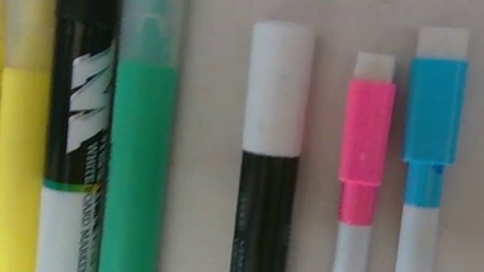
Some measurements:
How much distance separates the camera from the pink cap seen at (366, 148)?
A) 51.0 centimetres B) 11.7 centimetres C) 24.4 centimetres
B
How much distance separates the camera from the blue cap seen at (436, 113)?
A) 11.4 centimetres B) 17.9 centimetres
A
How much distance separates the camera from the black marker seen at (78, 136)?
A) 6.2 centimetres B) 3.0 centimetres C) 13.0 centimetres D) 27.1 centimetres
C
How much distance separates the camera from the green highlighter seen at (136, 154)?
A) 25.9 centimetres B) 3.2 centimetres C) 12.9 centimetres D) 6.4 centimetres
C
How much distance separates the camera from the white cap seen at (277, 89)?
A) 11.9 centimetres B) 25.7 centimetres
A
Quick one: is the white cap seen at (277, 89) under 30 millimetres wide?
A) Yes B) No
A
